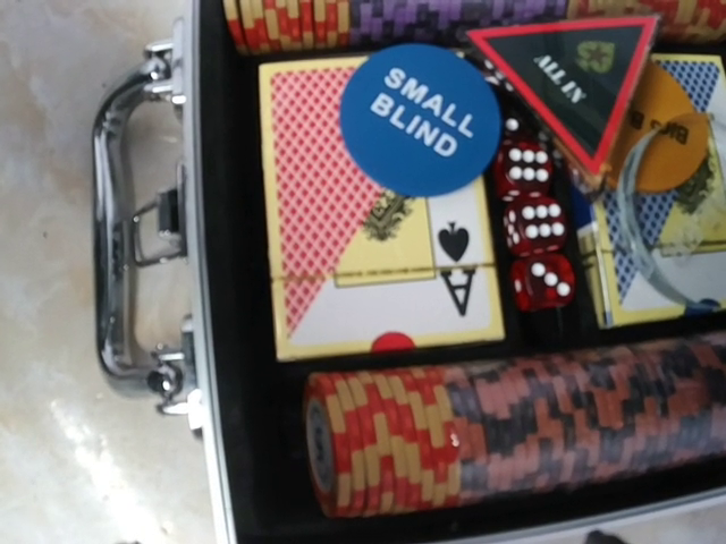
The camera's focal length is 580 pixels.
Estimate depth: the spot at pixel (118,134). 186 mm
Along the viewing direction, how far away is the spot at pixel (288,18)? 164 mm
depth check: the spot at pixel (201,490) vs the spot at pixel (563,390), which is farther The spot at pixel (201,490)
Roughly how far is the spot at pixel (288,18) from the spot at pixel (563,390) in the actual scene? 131 mm
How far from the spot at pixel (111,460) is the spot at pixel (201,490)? 31 mm
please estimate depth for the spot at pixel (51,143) 192 mm
